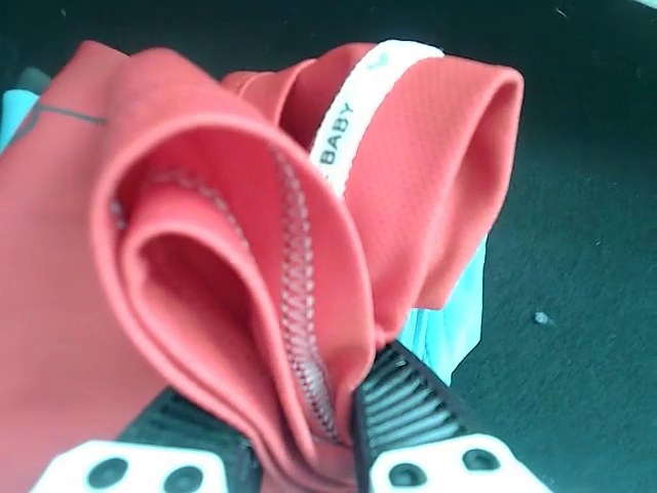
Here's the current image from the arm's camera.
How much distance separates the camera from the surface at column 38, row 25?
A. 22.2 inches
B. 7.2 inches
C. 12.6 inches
B.
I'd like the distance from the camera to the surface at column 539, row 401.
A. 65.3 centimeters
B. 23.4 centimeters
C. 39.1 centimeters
B.
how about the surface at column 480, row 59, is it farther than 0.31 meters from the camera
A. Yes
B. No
B.
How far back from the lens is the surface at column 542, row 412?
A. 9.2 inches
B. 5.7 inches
A.
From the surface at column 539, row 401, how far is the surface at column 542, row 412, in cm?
0.6 centimeters
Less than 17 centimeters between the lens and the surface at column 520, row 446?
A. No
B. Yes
A.
